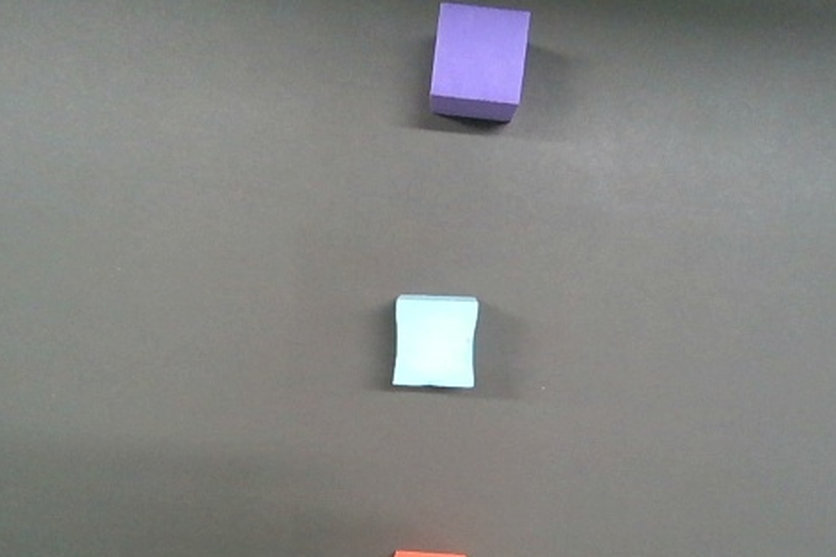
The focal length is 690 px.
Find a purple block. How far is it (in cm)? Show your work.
Position in the image: (480, 43)
Opposite edges: (435, 57), (522, 67)
Span in pixels = √((522 − 435)² + (67 − 57)²) = 88 px
Real span ≈ 5.9 cm
Distance = focal length × real span / span in pixels = 690 × 5.9 / 88 = 46.3 cm
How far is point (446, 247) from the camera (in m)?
0.54
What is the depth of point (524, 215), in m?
0.54
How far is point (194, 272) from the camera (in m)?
0.55
